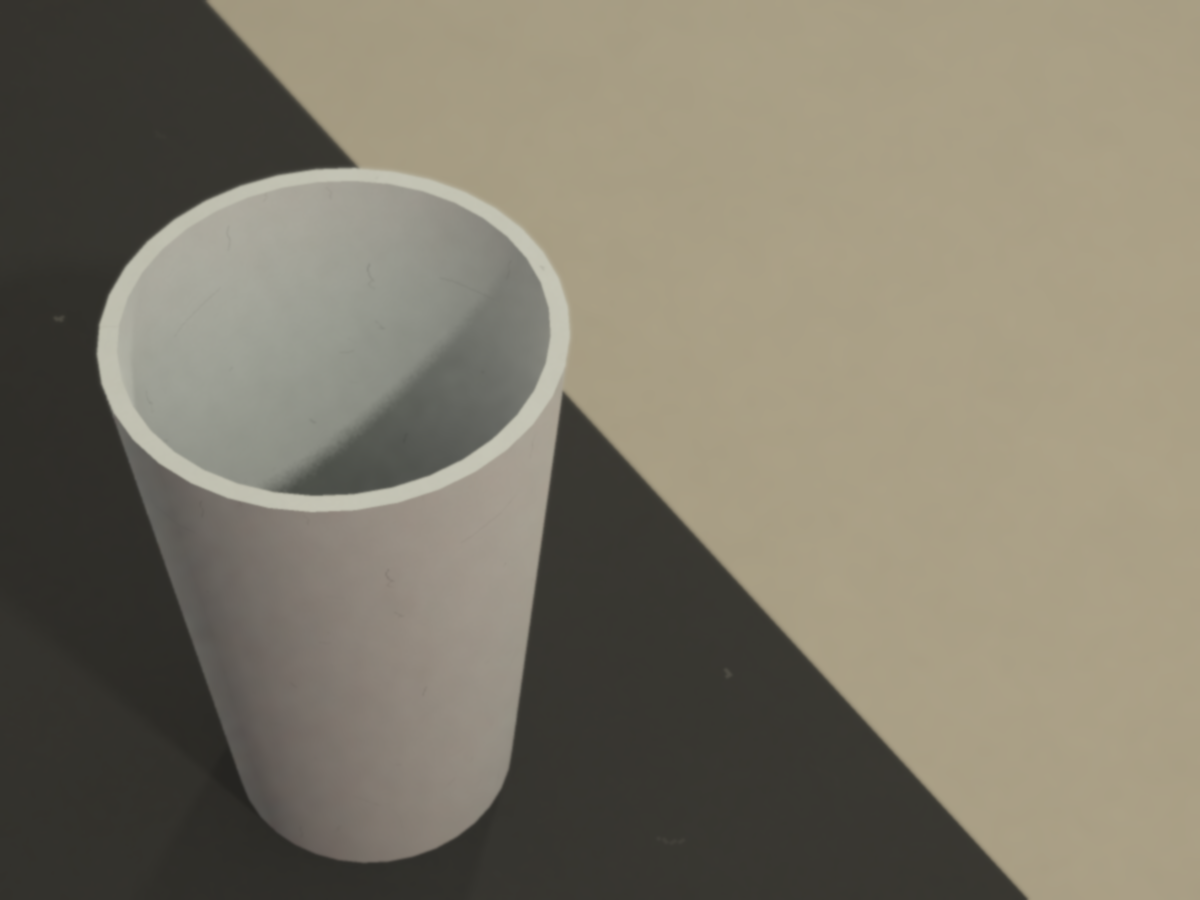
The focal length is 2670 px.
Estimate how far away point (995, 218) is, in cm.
153.3
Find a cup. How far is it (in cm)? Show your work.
Position in the image: (348, 396)
Edge pixels: (170, 576), (554, 441)
Apparent size = √((554 − 170)² + (576 − 441)²) = 407 px
True size ≈ 6.6 cm
Distance from the camera = focal length × true size ÷ apparent size = 2670 × 6.6 ÷ 407 = 43.3 cm
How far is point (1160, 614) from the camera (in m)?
1.35
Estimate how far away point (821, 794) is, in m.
0.49
